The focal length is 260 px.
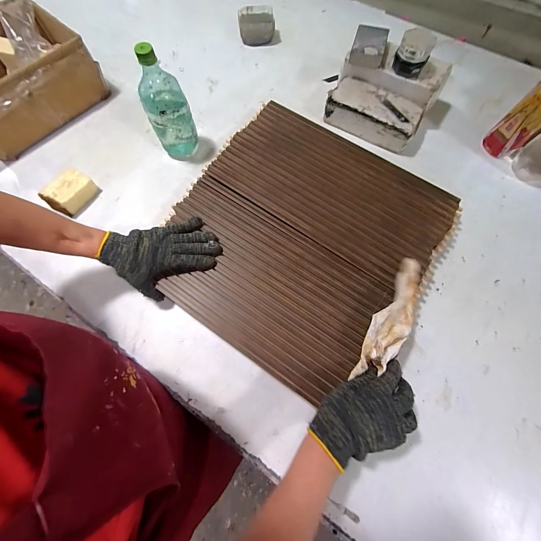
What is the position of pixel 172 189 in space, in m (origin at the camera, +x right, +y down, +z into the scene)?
(-0.223, -0.185, 0.590)

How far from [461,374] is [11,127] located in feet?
3.46

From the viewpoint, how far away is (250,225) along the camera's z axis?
1.607ft

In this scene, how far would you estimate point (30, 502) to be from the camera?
0.14 metres

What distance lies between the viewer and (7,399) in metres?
0.18

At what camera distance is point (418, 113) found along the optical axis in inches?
23.00

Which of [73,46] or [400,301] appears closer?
[400,301]

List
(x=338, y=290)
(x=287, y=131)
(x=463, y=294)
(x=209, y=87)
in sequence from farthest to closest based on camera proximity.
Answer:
(x=209, y=87) → (x=287, y=131) → (x=463, y=294) → (x=338, y=290)

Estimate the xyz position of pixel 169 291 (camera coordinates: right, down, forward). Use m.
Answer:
(-0.175, 0.037, 0.447)

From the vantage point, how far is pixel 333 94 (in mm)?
607

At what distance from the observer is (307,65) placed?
723mm

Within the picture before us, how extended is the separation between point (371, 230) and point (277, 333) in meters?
0.26

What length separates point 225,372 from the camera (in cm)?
44.7

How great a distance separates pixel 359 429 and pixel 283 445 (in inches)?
5.70

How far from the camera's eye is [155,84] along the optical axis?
1.712 feet

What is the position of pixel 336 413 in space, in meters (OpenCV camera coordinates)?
(0.085, 0.185, 0.334)

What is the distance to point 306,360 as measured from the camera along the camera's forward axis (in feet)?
1.33

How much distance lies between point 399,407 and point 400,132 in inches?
21.57

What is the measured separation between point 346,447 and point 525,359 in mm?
383

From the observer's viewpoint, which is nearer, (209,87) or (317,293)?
(317,293)

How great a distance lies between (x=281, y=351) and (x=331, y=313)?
104 mm

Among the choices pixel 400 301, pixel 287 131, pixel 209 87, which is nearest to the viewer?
pixel 400 301

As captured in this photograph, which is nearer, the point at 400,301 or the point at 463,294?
the point at 400,301
